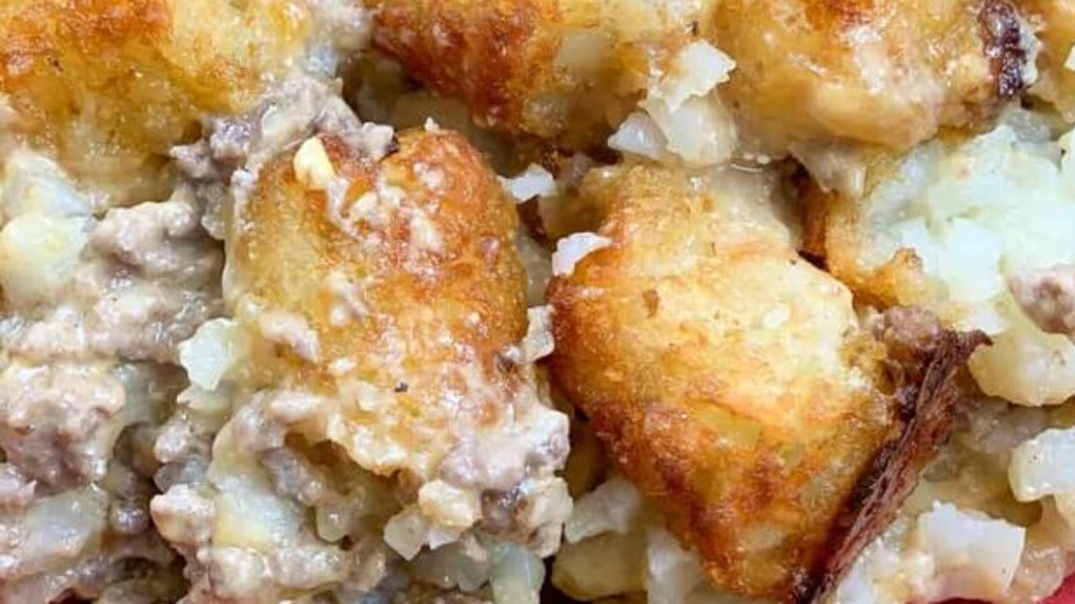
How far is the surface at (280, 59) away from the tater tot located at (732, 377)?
I get 4.0 cm.
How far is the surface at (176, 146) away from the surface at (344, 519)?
I get 2.9 cm.
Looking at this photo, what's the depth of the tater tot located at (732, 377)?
About 18.7 cm from the camera.
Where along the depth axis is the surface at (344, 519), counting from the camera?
18.9 cm, roughly.
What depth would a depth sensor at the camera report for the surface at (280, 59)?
19.7 cm or so.
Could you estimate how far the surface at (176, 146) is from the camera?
I'd estimate 19.6 cm.
